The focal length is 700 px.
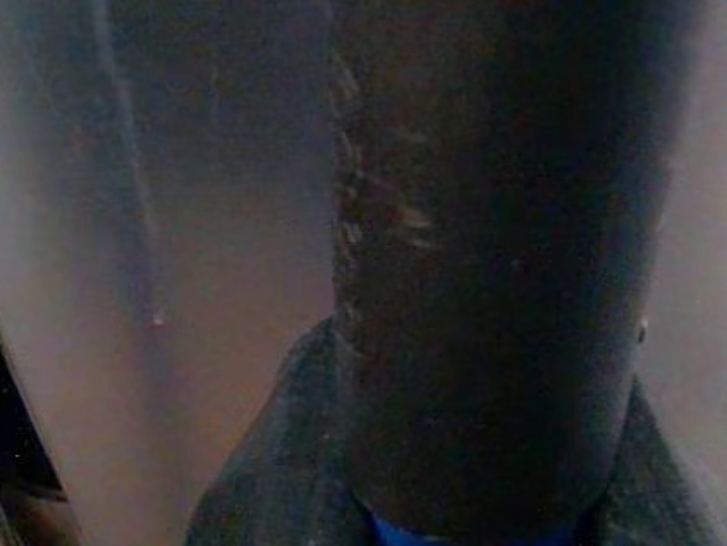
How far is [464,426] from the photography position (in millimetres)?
53

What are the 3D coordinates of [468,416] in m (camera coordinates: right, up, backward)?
(0.008, -0.011, -0.053)

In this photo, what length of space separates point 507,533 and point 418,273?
24 mm

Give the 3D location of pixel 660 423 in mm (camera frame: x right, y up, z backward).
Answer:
(28, -14, -65)

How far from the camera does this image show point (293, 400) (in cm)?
6.8

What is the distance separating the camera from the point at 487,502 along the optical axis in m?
0.06

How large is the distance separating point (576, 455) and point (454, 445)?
0.01m

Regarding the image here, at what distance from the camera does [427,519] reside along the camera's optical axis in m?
0.06

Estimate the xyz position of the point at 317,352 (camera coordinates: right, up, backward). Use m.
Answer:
(-0.005, -0.008, -0.074)

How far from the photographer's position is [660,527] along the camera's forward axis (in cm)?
5.6

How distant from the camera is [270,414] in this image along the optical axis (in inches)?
2.69

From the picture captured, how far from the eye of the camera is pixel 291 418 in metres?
0.07

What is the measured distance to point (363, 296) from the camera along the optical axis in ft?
0.18

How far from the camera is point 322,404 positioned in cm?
6.7

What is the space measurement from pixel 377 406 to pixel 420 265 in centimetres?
1.2
